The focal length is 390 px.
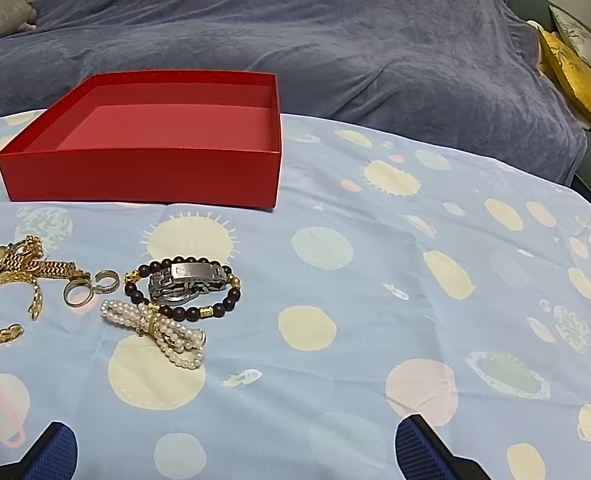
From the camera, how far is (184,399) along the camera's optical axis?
177mm

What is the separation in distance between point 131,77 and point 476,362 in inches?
19.29

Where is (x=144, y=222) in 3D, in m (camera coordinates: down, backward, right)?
(-0.016, -0.282, -0.113)

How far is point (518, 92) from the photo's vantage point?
1.003 m

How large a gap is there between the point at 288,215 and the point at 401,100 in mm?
706

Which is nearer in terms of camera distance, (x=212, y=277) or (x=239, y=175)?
(x=212, y=277)

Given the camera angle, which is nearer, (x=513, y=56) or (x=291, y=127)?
(x=291, y=127)

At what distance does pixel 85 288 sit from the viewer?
0.730 feet

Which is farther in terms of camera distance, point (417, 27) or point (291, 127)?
point (417, 27)

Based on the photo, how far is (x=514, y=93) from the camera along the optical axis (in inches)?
38.98

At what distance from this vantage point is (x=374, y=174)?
1.296ft

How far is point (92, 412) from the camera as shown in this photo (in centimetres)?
15.9

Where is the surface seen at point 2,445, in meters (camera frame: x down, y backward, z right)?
(0.097, -0.131, -0.142)

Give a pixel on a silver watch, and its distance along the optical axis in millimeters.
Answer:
[184,288], 231 millimeters

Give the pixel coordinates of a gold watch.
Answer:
(21, 262)

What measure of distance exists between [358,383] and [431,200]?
23.9cm

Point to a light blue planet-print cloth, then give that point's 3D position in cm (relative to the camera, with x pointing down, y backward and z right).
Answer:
[423,308], at (4.4, -26.0, 9.0)

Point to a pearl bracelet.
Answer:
(156, 330)

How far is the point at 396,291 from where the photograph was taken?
26.7 centimetres

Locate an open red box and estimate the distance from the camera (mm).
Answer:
[142, 150], 272 mm

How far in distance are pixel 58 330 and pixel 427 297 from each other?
0.803ft

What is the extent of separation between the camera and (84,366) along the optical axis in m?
0.179
